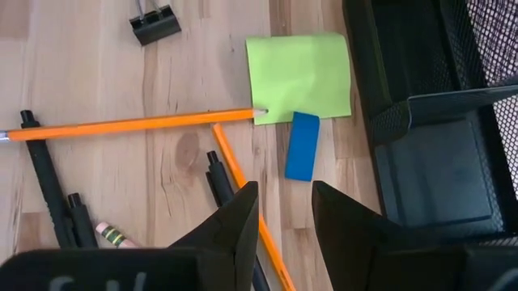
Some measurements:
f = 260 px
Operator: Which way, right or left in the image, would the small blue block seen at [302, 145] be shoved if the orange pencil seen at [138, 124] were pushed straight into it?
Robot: right
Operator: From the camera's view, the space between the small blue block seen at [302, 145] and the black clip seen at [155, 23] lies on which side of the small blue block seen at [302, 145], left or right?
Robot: left
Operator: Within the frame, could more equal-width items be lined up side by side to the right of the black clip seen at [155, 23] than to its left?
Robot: yes
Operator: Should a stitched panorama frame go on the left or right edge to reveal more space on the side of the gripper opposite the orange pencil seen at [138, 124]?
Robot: right
